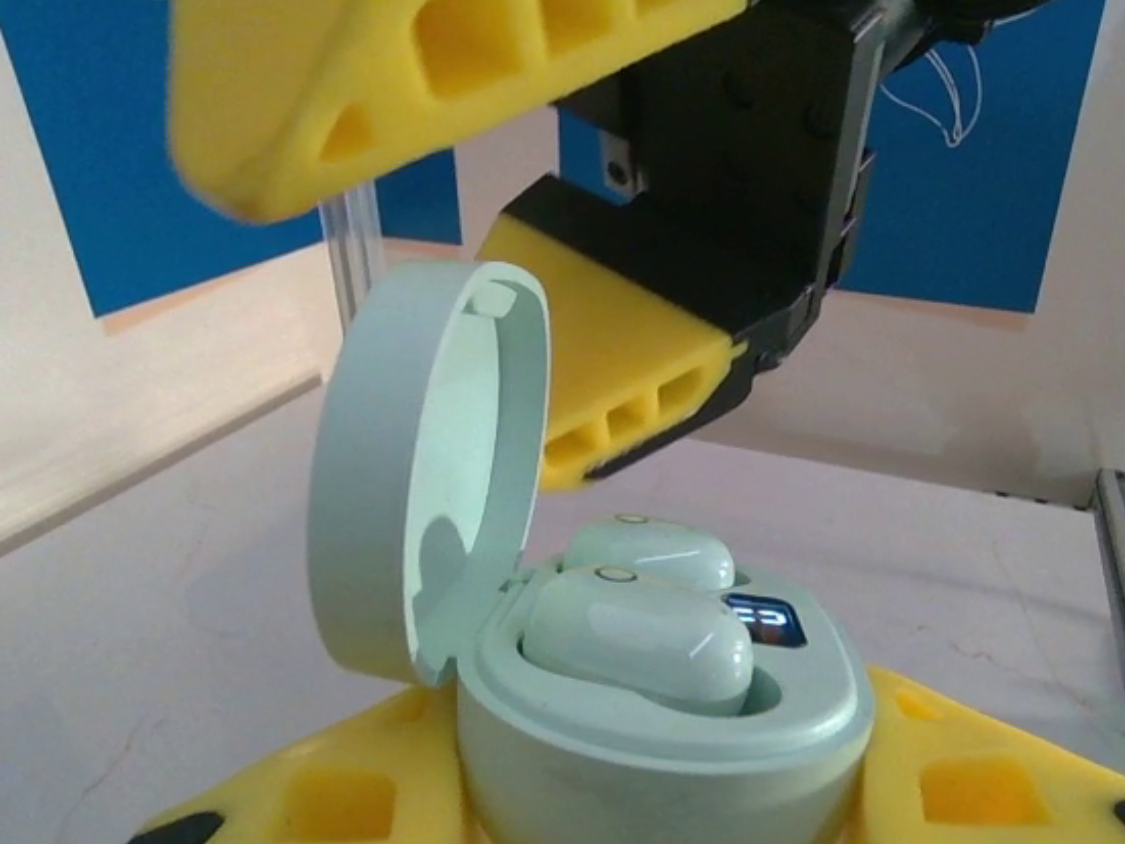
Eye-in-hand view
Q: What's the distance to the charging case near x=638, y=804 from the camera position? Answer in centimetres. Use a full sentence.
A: From where the picture was taken, the charging case near x=638, y=804 is about 6 cm away.
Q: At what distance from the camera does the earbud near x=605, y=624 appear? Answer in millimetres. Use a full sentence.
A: Looking through the camera, the earbud near x=605, y=624 is about 71 mm away.
